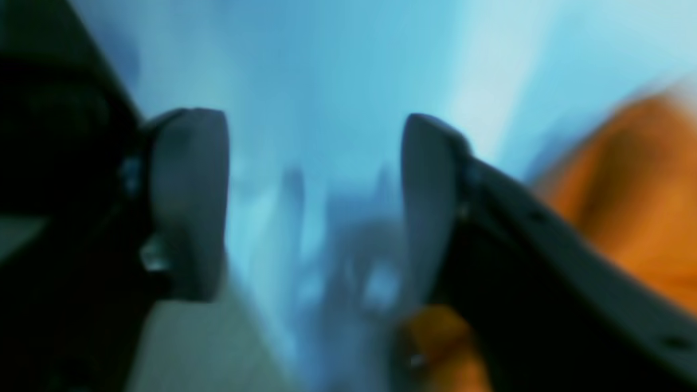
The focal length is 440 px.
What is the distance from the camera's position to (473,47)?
0.223 m

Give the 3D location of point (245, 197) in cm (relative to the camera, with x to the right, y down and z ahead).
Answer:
(-6.7, 0.1, 27.8)

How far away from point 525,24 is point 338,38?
99 mm

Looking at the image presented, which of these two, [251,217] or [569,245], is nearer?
[569,245]

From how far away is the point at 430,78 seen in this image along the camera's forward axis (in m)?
0.232

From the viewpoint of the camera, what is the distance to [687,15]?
0.191 m

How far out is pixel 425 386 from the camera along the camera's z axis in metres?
0.229

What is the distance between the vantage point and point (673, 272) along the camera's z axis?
0.630 feet

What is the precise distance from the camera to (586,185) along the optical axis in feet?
0.665

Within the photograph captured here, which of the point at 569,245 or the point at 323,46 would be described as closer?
the point at 569,245

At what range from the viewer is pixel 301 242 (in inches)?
10.28

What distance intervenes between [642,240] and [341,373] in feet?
0.524

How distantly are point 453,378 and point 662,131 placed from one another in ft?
0.474

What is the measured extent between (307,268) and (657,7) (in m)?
0.209

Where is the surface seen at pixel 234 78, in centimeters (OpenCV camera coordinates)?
(-7.6, -7.8, 28.3)

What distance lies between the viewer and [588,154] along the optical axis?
0.203m

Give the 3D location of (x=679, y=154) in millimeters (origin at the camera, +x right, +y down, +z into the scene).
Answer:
(135, -17, 191)

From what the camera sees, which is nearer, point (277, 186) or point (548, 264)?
point (548, 264)

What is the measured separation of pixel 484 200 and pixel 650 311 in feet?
0.099

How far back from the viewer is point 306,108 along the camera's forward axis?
263 mm

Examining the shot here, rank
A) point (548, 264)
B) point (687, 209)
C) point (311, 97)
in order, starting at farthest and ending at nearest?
point (311, 97) → point (687, 209) → point (548, 264)

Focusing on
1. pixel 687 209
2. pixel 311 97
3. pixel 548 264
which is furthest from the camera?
pixel 311 97

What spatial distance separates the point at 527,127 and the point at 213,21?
8.29 inches
